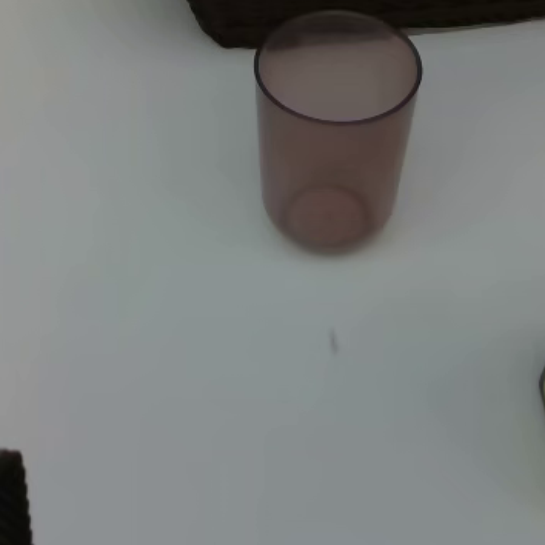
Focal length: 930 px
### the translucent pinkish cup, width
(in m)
Around 0.061 metres across.

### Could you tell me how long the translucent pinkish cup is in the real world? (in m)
Looks like 0.106 metres.

